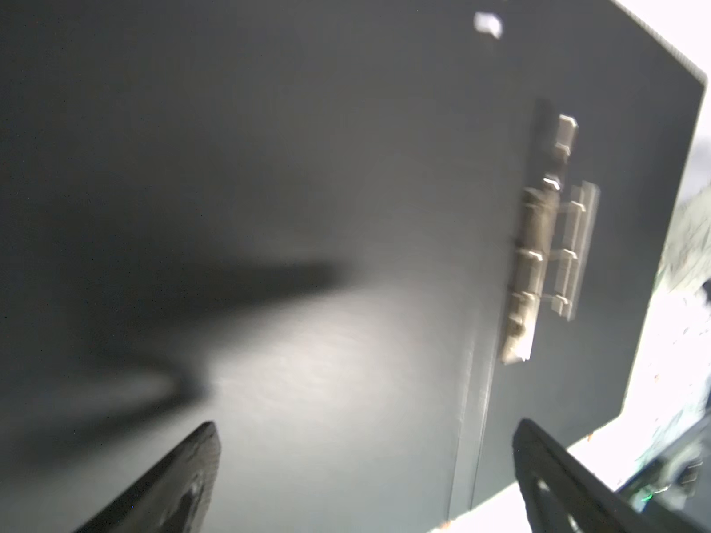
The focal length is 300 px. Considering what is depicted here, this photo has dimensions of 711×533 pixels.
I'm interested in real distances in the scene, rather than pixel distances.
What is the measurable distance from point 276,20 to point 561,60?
0.151 m

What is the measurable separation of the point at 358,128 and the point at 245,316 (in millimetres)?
78

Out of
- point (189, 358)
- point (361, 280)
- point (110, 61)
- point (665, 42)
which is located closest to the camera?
point (110, 61)

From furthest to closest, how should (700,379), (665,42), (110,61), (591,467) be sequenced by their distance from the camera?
(700,379), (591,467), (665,42), (110,61)

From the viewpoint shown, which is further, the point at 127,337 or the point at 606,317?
the point at 606,317

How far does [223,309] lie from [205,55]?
0.075m

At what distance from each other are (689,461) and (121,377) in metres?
0.822

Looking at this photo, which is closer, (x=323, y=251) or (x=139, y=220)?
(x=139, y=220)

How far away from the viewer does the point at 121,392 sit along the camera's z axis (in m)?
0.099

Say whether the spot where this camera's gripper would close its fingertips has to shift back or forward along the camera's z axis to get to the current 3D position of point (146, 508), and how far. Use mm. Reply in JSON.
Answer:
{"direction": "back", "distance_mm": 28}

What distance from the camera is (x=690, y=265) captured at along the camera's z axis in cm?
31.9

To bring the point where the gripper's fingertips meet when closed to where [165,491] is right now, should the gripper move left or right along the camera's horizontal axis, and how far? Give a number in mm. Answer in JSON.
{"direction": "left", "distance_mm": 47}

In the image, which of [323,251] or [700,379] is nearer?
[323,251]

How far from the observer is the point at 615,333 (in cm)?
26.3

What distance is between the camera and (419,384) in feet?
0.521

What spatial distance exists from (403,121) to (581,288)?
192 millimetres

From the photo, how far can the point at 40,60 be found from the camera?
0.252 feet

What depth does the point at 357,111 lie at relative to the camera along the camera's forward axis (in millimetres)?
112

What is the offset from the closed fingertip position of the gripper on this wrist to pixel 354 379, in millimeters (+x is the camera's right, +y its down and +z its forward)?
(-3, -2, 45)

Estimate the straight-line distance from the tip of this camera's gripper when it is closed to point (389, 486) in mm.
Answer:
96

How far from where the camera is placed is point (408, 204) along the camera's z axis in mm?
131

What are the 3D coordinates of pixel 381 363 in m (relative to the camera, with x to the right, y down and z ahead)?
(0.013, 0.043, 0.144)

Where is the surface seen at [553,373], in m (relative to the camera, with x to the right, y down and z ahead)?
(0.153, 0.077, 0.225)

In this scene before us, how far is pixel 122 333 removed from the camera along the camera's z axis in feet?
0.314

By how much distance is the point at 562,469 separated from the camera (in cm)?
7.1

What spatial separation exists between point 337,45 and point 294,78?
2.0 centimetres

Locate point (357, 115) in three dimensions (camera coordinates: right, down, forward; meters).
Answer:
(0.001, -0.053, 0.113)
